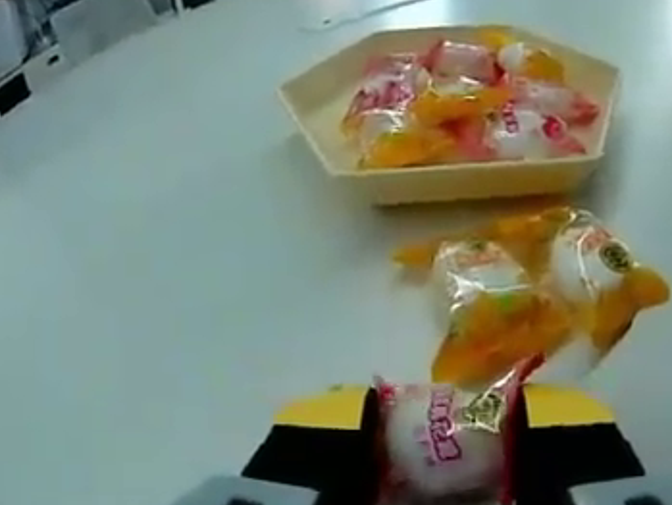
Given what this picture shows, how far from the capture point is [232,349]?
16.1cm

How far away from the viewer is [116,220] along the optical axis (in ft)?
0.81

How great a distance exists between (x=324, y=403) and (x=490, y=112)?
15.8 centimetres

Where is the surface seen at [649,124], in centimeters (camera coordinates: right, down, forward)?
(20.2, -8.0, 19.8)

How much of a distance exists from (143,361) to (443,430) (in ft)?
0.45

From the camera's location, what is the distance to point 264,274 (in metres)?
0.19

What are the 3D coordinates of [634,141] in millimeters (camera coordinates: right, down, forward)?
(177, -64, 189)

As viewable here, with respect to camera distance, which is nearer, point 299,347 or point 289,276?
point 299,347

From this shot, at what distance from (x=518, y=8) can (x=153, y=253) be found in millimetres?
479

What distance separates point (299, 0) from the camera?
60.8cm

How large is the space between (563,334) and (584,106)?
0.15 meters

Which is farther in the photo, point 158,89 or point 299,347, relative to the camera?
point 158,89

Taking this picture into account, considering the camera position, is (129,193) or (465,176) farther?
(129,193)

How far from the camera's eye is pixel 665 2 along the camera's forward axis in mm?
399

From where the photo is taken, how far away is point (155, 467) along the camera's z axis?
5.14 inches

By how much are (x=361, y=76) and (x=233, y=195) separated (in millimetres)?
131

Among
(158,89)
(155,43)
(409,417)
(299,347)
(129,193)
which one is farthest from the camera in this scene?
(155,43)

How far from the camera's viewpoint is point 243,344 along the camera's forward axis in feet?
0.53

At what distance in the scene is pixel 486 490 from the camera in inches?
3.48

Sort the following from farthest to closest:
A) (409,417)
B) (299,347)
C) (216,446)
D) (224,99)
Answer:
1. (224,99)
2. (299,347)
3. (216,446)
4. (409,417)

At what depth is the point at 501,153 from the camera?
0.17 meters

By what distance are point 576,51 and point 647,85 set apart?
0.09 metres

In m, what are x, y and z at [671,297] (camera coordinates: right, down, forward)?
(0.130, 0.024, 0.122)
